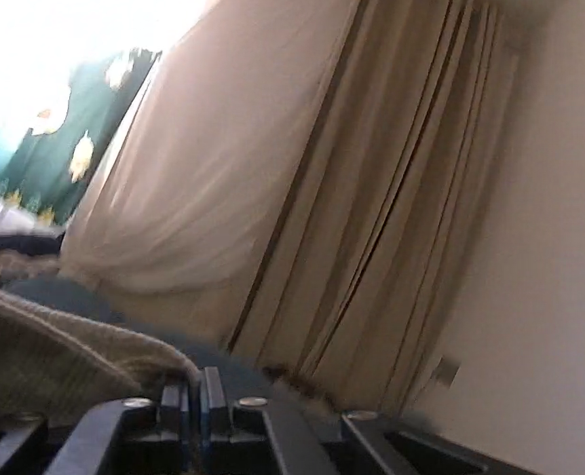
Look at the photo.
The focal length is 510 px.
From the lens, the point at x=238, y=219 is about eight feet away.
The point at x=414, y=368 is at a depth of eight feet.
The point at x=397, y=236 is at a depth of nine feet.
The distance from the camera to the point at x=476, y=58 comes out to nine feet.
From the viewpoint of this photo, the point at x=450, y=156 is nine feet away.
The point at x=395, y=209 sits nine feet from the camera.
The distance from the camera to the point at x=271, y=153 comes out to nine feet.
